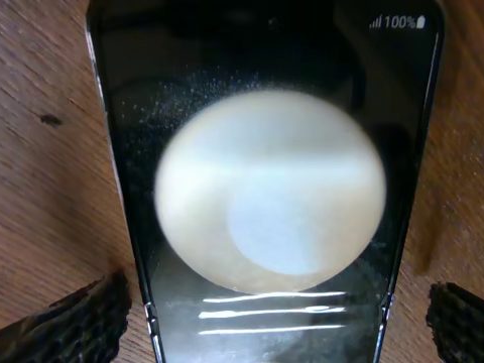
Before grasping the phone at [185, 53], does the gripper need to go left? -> Yes
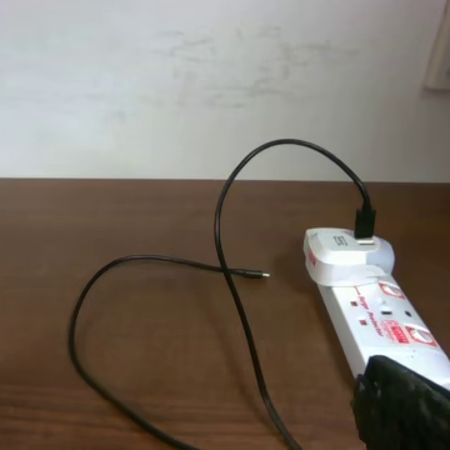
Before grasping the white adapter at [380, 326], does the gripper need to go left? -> No
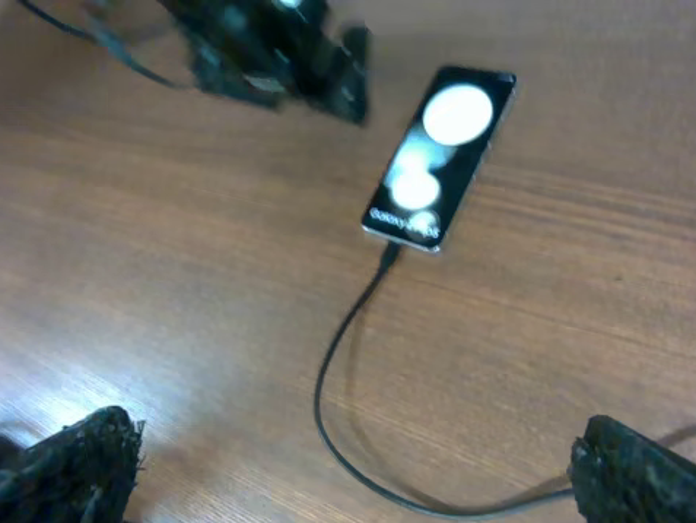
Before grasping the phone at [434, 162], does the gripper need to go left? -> No
